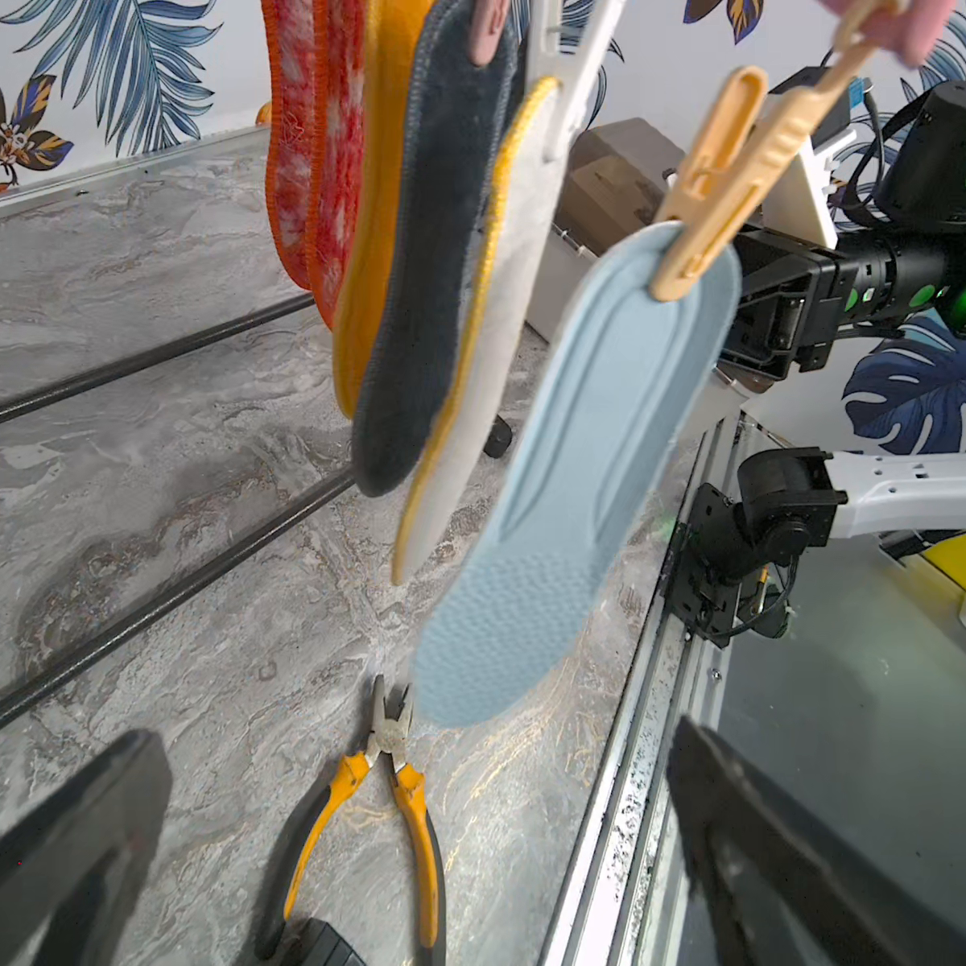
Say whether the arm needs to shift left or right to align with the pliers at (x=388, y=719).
left
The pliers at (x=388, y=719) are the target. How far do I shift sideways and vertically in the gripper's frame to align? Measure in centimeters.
2.5 to the left; 24.9 down
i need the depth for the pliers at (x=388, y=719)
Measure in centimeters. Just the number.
39.3
